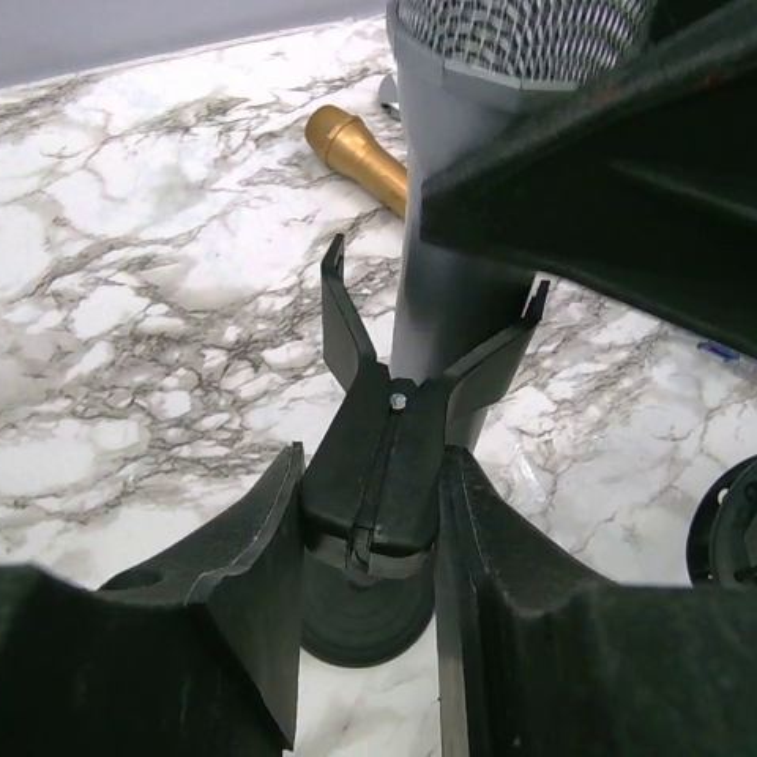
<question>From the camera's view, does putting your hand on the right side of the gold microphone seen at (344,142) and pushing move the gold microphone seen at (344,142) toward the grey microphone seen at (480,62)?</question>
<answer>no</answer>
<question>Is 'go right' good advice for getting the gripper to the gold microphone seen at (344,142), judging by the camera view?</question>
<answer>no</answer>
